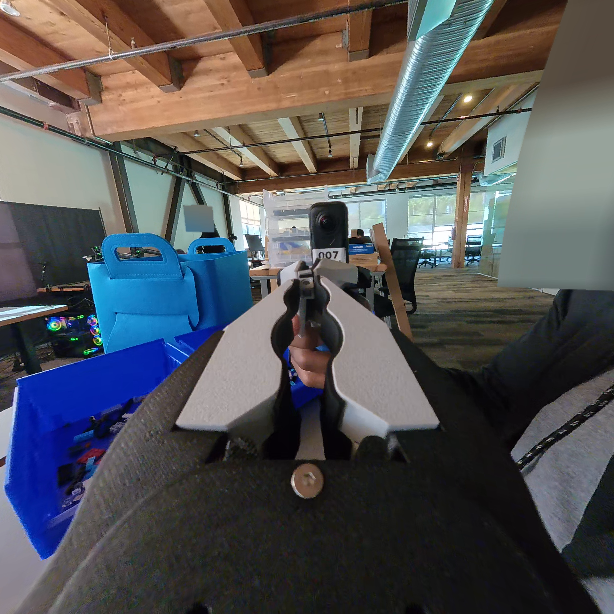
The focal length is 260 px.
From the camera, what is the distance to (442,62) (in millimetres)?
2145

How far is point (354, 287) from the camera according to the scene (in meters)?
0.228

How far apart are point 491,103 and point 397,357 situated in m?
6.277

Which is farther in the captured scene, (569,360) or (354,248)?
(354,248)

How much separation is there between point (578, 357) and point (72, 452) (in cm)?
62.8

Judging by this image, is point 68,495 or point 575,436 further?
point 68,495

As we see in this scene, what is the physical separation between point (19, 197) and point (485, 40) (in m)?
5.702

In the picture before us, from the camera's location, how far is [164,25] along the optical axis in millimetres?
2770

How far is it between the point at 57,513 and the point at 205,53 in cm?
460.0

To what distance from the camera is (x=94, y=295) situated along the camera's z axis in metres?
0.627

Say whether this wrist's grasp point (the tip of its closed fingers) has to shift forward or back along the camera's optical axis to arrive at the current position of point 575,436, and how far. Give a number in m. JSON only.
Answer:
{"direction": "forward", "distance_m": 0.060}

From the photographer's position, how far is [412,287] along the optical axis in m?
2.218

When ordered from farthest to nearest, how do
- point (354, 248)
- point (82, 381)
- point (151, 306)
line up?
point (354, 248) > point (151, 306) > point (82, 381)

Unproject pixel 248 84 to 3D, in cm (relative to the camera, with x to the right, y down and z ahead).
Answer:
(-74.3, -284.3, 329.7)

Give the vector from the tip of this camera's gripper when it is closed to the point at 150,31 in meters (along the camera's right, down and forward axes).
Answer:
(-1.720, -3.004, 2.672)

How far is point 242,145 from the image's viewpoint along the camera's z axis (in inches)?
191.84

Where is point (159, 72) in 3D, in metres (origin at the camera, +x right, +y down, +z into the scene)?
(-1.770, -2.803, 3.082)

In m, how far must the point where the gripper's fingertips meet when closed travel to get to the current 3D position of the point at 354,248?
1.560

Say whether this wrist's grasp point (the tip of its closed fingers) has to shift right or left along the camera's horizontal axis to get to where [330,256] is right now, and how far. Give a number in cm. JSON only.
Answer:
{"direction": "right", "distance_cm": 2.8}

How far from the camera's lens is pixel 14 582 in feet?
0.769

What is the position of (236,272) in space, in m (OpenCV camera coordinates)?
(-0.208, -0.101, 0.755)

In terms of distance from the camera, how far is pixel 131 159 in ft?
15.551

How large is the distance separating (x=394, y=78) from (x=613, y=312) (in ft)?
13.019

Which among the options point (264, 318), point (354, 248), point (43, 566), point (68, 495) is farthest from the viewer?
point (354, 248)

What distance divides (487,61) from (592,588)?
435.5cm

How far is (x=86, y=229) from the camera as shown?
383.1 cm

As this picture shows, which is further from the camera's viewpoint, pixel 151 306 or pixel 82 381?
pixel 151 306
